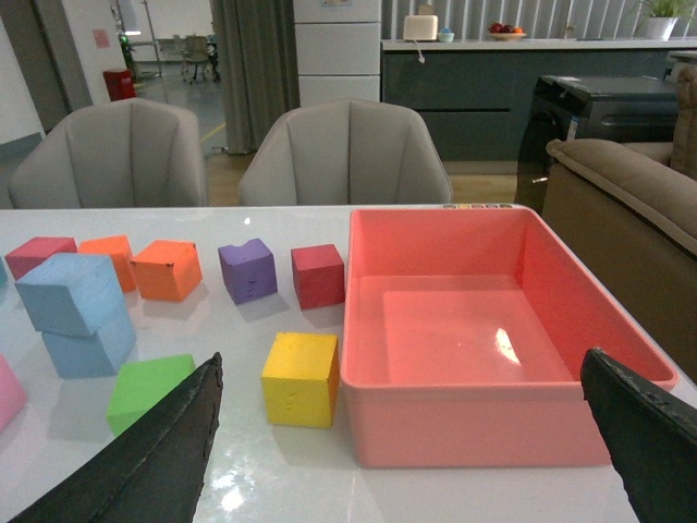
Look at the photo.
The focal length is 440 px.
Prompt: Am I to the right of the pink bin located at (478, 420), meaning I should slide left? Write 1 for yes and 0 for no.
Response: 0

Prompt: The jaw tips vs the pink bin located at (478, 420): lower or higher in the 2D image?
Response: higher

